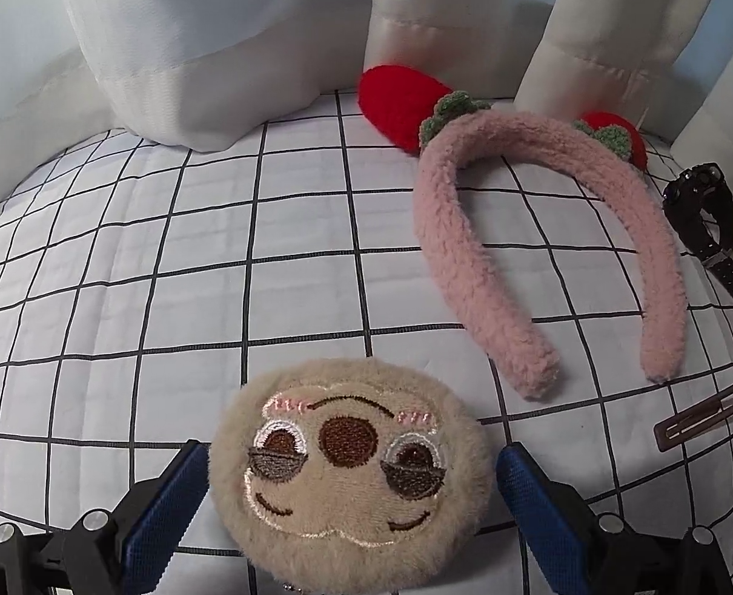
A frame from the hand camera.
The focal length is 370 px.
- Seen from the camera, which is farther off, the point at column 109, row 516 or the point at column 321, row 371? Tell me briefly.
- Looks like the point at column 321, row 371.
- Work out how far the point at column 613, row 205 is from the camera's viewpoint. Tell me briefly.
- Approximately 18.2 centimeters.
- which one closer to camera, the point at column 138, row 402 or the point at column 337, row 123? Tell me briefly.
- Looks like the point at column 138, row 402.
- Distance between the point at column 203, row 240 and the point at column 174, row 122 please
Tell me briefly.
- Approximately 8.1 centimeters.
